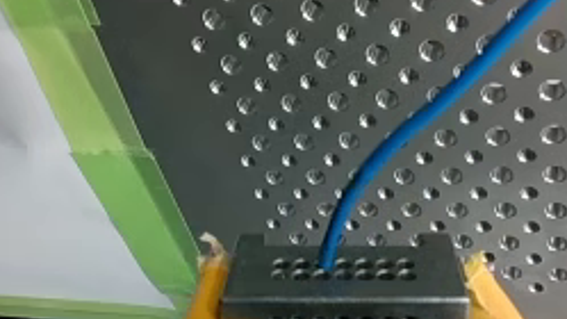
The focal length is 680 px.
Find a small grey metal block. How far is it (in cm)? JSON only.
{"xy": [379, 306], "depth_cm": 9.7}
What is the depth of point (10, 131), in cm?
34.1
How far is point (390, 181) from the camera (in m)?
0.302
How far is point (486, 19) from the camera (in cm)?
23.7
